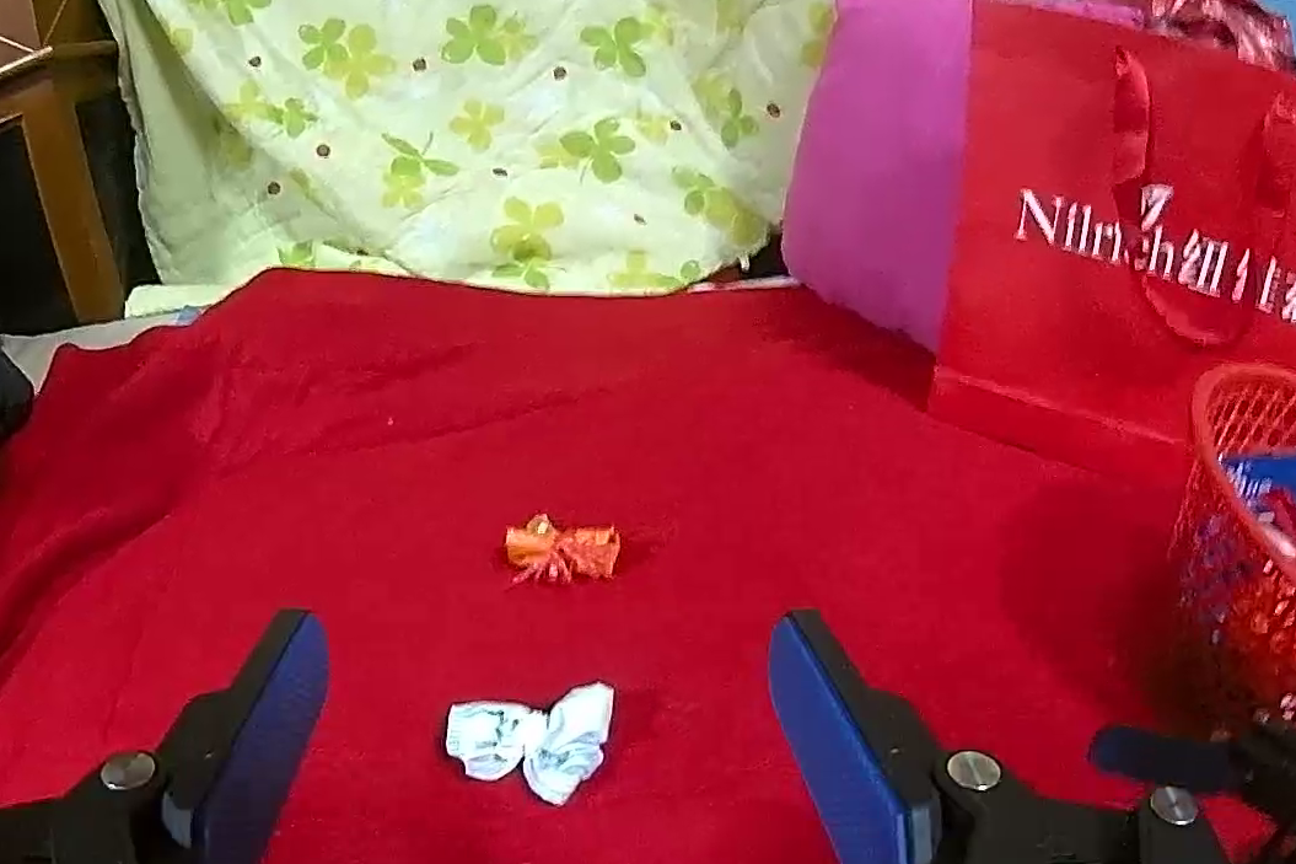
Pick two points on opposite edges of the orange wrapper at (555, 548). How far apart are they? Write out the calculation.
Physical size ~ 7.2 cm
Edges: (502, 546), (620, 552)
Size in pixels = sqrt((620 - 502)**2 + (552 - 546)**2) = 118 px
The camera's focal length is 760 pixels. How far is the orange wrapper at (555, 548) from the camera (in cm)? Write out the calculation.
Depth = focal length * physical size / size in pixels = 760 * 7.2 / 118 = 46.4 cm
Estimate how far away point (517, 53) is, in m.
0.969
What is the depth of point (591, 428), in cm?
60.1
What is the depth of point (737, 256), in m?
0.971
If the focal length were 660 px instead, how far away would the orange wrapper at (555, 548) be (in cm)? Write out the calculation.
Depth = focal length * physical size / size in pixels = 660 * 7.2 / 118 = 40.3 cm
